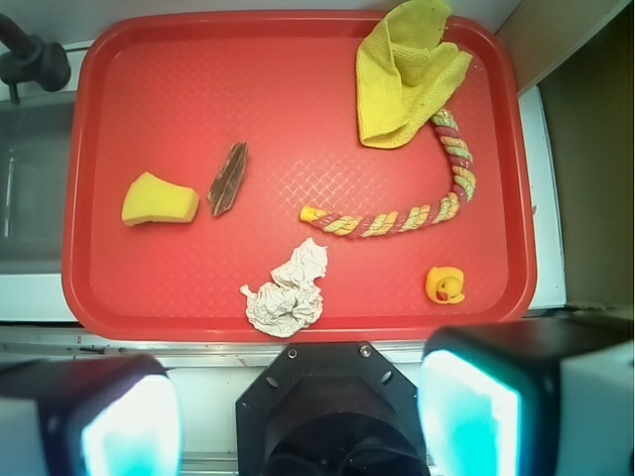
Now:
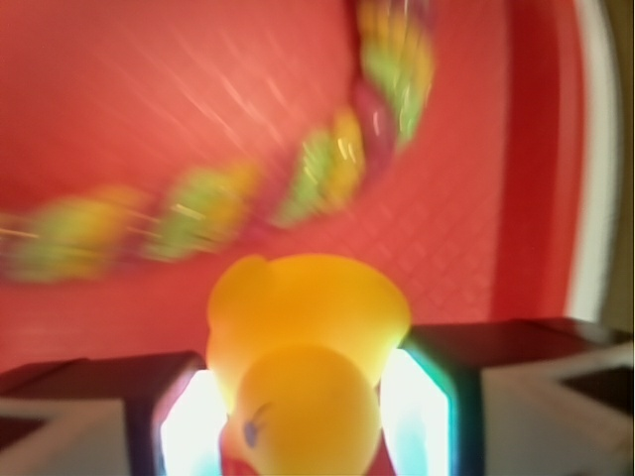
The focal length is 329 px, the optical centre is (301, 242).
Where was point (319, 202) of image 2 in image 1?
[447, 218]
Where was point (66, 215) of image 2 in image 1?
[377, 221]
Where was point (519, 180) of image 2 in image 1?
[511, 211]
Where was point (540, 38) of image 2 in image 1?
[511, 165]
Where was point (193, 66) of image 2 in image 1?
[407, 182]
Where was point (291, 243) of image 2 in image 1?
[436, 233]
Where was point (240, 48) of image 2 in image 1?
[420, 176]
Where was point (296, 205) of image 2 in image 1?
[440, 218]
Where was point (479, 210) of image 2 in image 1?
[499, 222]
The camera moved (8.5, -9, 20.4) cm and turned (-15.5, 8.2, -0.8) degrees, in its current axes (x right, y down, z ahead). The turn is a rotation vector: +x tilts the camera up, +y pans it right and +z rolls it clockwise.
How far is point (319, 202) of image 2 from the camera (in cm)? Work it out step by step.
Match in image 1: (447, 218)
Lens distortion: small
Corrected for the turn = (447, 218) rotated by (15.5, -8.2, 0.8) degrees = (401, 130)
Shift in x = 401 - 319 = 82 px
Pixels from centre = 401 - 301 = 100 px
Depth = (focal length * move right - pixels from centre * move ahead) / shift = (329 * 8.5 - 100 * 20.4) / 82 = (2796.5 - 2040) / 82 = 756.5 / 82 = 9.2 cm
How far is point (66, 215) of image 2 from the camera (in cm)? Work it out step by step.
Match in image 1: (377, 221)
Lens distortion: too large to triangulate
Depth by eye ~ 7.8 cm
